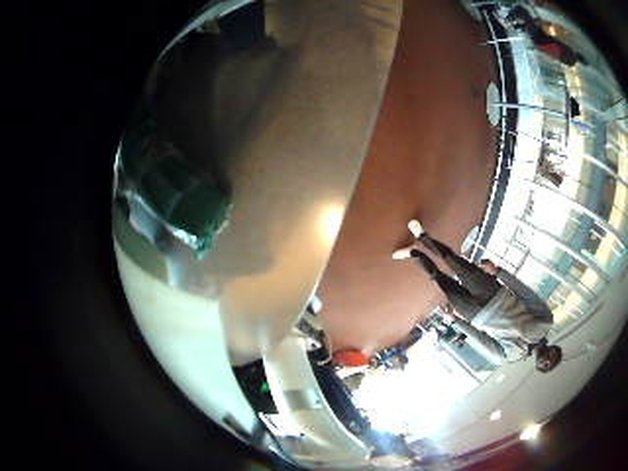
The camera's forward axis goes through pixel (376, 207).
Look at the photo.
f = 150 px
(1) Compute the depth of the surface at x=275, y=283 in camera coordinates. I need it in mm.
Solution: It's 70 mm away.
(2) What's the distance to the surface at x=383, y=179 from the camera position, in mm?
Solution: Maybe 1057 mm.
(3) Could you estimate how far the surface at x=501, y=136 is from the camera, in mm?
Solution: I'd say 1812 mm.
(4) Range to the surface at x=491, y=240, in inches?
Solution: It's about 101.0 in away.
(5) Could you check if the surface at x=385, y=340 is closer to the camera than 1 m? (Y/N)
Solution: N
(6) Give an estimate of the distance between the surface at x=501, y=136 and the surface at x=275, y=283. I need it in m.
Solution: Close to 3.008 m.
